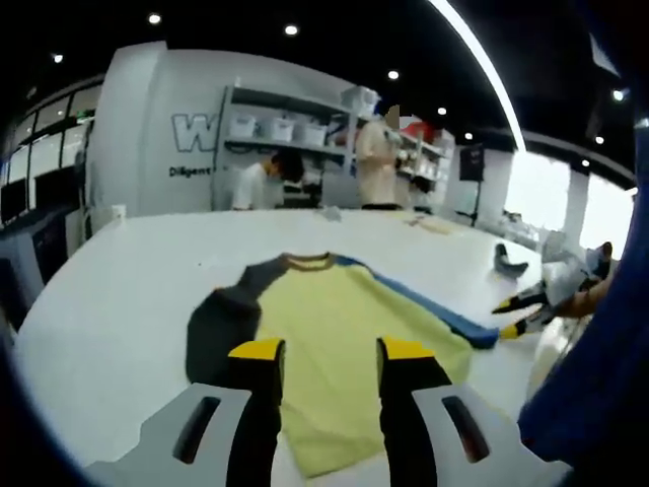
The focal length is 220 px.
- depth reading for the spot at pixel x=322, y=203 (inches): 94.8
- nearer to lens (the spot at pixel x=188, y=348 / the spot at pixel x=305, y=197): spot at pixel x=188, y=348
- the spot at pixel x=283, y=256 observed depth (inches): 20.1
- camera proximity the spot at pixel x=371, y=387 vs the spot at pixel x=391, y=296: spot at pixel x=371, y=387
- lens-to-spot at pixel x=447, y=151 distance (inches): 169.3
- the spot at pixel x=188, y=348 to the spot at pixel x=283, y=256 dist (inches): 12.8
